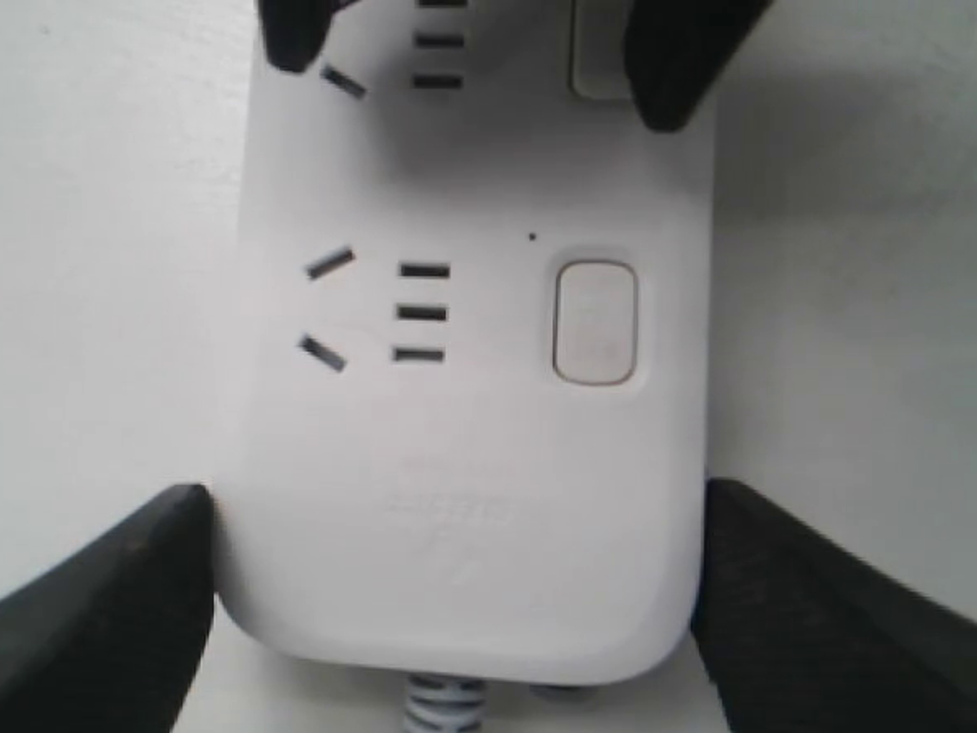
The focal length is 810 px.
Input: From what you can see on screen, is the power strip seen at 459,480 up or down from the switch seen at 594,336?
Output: Down
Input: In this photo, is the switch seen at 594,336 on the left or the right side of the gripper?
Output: Right
